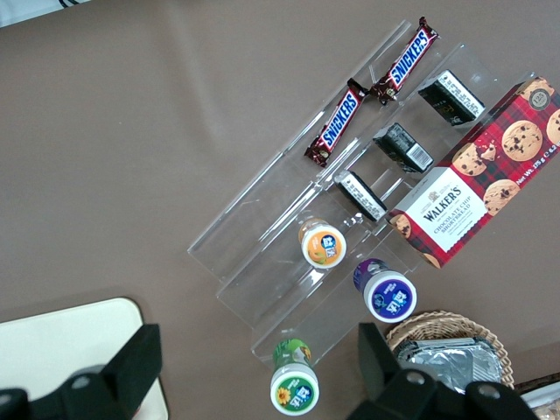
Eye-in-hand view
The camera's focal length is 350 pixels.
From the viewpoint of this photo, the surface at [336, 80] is 21.9 inches away.
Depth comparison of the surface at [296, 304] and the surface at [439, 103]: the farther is the surface at [296, 304].
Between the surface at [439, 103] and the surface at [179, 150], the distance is 15.3 inches.
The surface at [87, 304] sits 22.6 inches from the camera.
